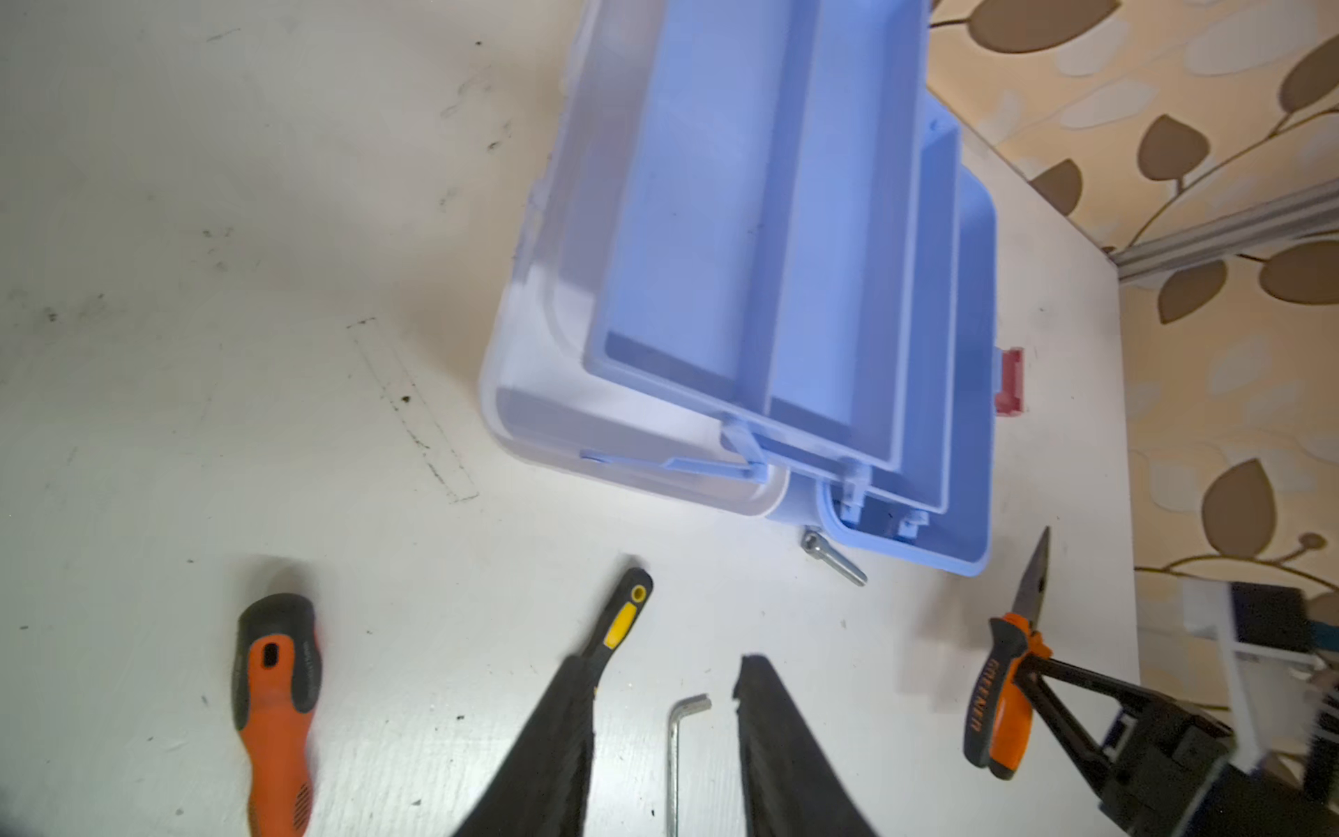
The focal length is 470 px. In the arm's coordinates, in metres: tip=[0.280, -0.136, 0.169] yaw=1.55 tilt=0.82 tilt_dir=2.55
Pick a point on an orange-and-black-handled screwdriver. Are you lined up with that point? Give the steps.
Orange-and-black-handled screwdriver: at (276, 667)
Spot straight below the gripper: (500, 589)
Error right in the image ≈ -0.079 m
Error up in the image ≈ -0.017 m
Image right, in the arm's axes = (cos(yaw), sin(yaw)) = (cos(1.55), sin(1.55)) = (0.021, 1.000)
Image up, in the arm's axes = (-sin(yaw), cos(yaw)) = (-1.000, 0.021)
Move = error right × image right + error up × image up = -0.079 × (0.021, 1.000) + (-0.017) × (-1.000, 0.021) = (0.015, -0.079) m
Goal = tip + move = (0.280, -0.136) + (0.015, -0.079) = (0.295, -0.215) m
Length of the move = √(0.015² + (-0.079)²) = 0.080 m
Lined up (within 0.02 m)? 0.080 ≥ 0.02, so no
